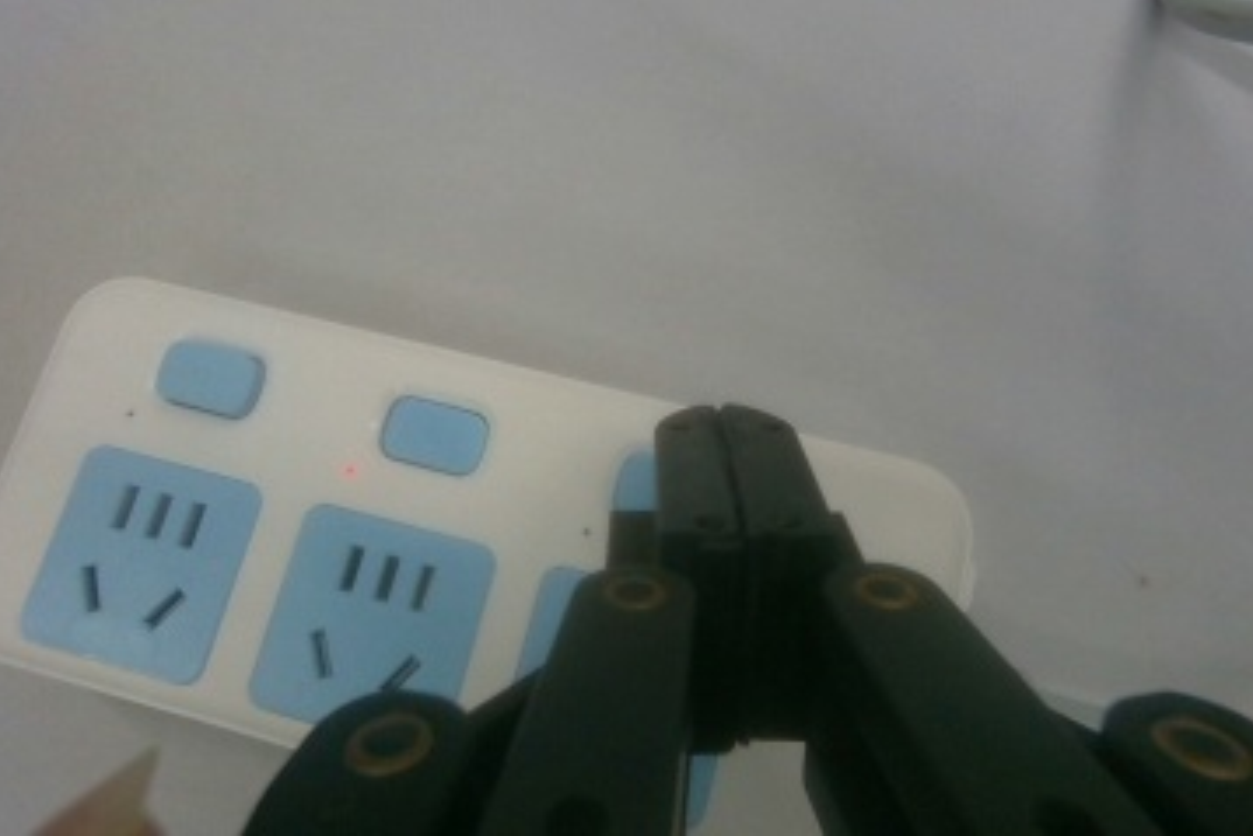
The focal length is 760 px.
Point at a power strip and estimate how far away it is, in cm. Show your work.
Position in the image: (292, 529)
Endpoints: (260, 734), (356, 329)
Apparent span = √((356 - 260)² + (734 - 329)²) = 416 px
Real span ≈ 6.9 cm
Distance from the camera = focal length · real span / apparent span = 760 · 6.9 / 416 = 12.6 cm
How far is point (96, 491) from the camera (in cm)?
13.1
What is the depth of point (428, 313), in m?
0.17
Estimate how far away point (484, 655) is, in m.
0.12
